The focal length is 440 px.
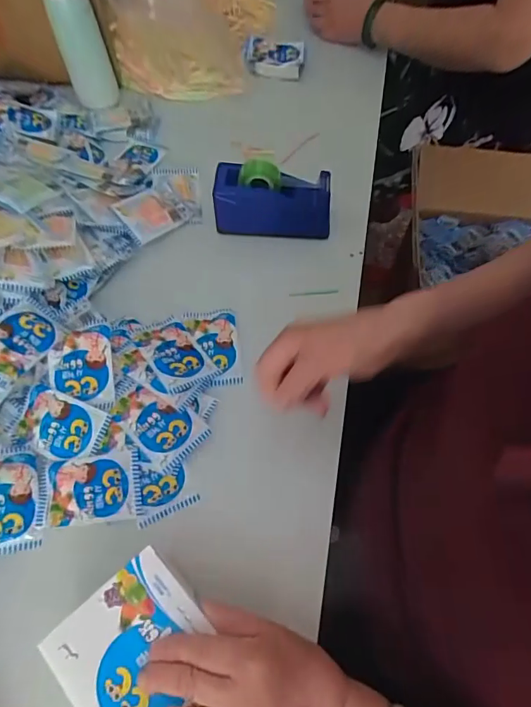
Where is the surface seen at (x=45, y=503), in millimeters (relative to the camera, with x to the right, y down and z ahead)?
(-216, 148, 420)

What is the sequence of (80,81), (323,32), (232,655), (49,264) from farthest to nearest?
(323,32)
(80,81)
(49,264)
(232,655)

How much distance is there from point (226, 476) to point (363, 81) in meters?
0.788

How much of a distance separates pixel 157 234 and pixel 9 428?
11.63 inches

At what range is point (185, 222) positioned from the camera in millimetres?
610

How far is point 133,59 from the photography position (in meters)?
0.736

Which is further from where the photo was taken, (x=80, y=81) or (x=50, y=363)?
(x=80, y=81)

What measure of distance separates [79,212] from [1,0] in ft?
1.170

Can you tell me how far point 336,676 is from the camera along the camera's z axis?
294 mm

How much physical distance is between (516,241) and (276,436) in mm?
582

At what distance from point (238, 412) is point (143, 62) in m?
0.597

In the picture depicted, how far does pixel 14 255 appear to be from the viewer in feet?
1.649

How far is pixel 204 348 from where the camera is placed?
0.510 meters

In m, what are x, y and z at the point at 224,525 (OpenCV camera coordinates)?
(-0.042, 0.176, 0.432)

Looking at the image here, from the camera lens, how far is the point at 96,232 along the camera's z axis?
0.560 meters

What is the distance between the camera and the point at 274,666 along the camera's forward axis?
0.272m

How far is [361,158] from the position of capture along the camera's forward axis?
0.977 meters

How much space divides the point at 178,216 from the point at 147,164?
0.122 metres

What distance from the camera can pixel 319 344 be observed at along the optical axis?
37.3 cm

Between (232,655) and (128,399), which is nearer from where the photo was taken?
(232,655)

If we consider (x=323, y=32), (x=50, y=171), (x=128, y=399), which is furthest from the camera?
(x=323, y=32)

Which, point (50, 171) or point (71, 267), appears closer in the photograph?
point (71, 267)

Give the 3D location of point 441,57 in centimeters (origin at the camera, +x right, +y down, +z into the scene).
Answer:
(29.6, -49.4, 77.5)
